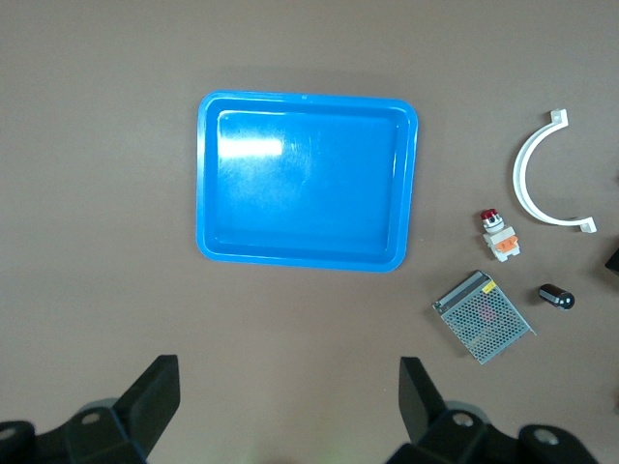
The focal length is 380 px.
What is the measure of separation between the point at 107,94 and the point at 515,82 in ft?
2.10

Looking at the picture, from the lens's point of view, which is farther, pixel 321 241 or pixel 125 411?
pixel 321 241

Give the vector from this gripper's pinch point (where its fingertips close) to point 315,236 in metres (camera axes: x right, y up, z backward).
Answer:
(0.016, 0.062, -0.454)

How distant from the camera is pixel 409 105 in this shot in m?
0.55

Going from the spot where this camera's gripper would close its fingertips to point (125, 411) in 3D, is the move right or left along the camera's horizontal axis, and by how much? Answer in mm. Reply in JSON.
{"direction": "left", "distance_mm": 47}

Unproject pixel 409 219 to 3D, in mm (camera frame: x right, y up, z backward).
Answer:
(158, 26, -610)

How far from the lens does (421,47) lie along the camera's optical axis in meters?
0.57

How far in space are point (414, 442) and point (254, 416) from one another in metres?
0.66

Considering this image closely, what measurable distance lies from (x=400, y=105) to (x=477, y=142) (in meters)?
0.14

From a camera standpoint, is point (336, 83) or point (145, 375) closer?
point (145, 375)

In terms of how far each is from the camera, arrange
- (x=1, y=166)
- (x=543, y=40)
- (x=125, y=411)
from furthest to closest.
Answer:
(x=1, y=166), (x=543, y=40), (x=125, y=411)

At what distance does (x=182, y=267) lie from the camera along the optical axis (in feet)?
2.09

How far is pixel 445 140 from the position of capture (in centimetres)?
58.8

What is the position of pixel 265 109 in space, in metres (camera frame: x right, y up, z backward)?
(-0.074, 0.198, -0.585)

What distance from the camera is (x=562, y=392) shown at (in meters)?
0.65

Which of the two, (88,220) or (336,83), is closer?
(336,83)

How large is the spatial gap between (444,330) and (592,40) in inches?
19.68

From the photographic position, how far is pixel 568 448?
9.2 centimetres

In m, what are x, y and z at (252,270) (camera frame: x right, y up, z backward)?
(-0.100, -0.057, -0.632)

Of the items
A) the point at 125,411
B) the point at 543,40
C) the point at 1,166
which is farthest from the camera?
the point at 1,166

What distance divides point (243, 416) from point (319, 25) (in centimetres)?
67.1

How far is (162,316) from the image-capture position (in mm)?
651

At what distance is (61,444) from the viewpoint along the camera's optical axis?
0.10 m

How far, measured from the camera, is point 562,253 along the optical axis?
0.61 metres

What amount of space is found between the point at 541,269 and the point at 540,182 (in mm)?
143

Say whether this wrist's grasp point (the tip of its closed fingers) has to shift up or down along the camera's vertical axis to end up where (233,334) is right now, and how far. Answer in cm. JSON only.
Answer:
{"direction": "down", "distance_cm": 11.0}

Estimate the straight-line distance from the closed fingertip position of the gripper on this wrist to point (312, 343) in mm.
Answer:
501
